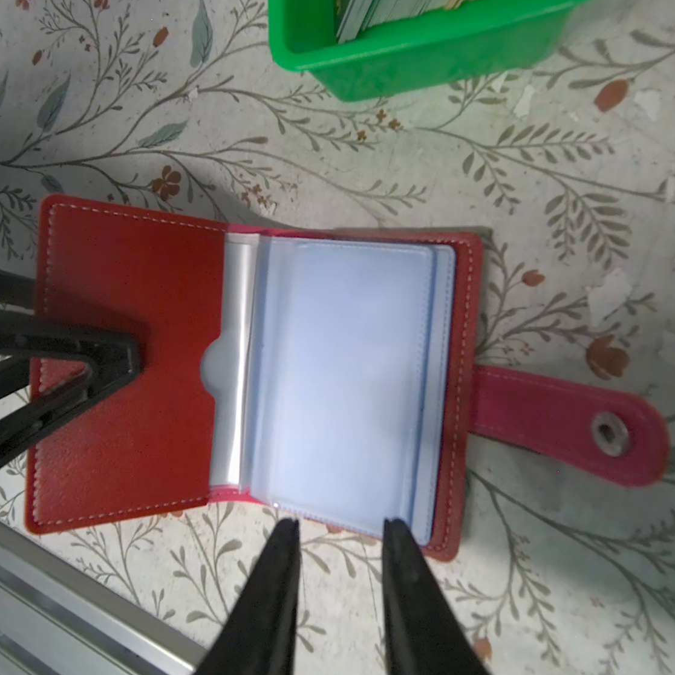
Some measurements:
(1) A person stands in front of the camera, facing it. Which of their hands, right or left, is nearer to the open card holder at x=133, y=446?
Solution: right
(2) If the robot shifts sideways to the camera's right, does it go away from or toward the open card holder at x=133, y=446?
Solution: away from
